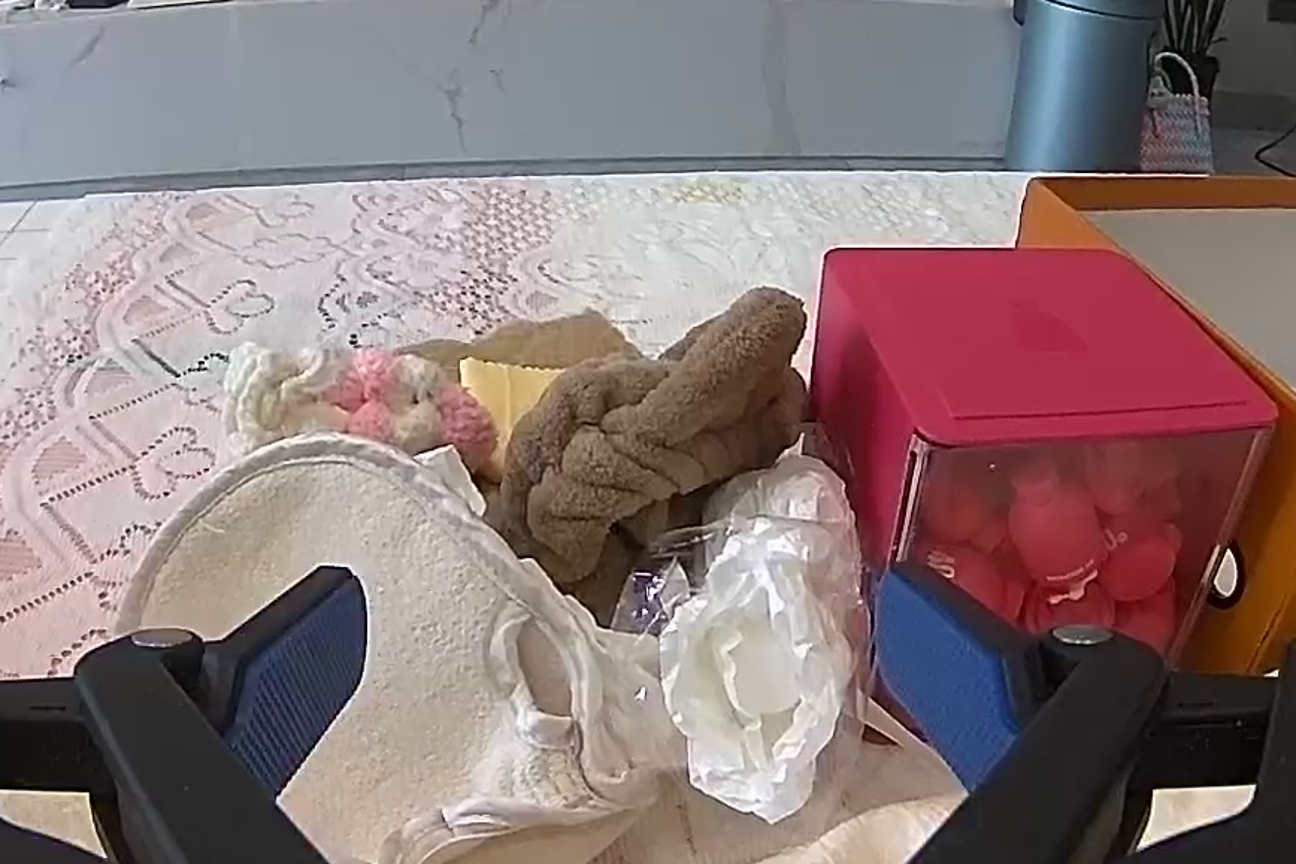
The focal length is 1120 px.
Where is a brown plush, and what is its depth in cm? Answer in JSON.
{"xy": [662, 421], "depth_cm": 30.6}
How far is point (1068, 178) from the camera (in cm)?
45.5
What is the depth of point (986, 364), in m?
0.31
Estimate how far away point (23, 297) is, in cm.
58.3
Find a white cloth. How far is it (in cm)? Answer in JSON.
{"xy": [408, 608], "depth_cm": 29.3}
